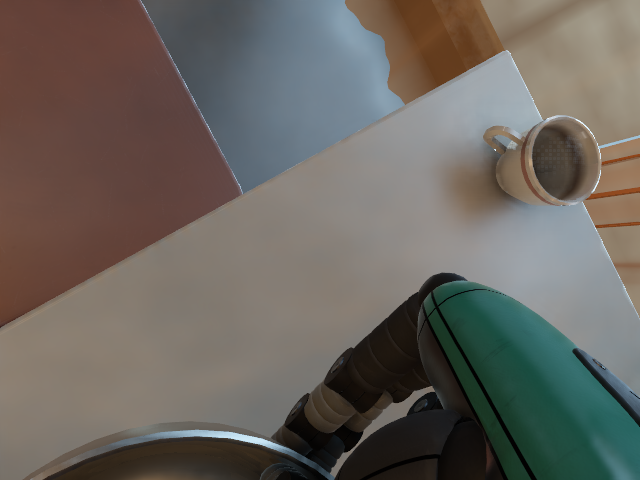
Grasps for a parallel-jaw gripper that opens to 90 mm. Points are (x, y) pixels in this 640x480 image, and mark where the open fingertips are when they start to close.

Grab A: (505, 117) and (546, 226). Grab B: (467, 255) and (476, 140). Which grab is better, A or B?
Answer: A

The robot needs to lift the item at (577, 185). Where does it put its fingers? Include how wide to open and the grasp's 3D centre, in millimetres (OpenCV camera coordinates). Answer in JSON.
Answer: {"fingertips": [[514, 113], [542, 225]], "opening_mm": 84, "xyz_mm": [153, -52, 361]}

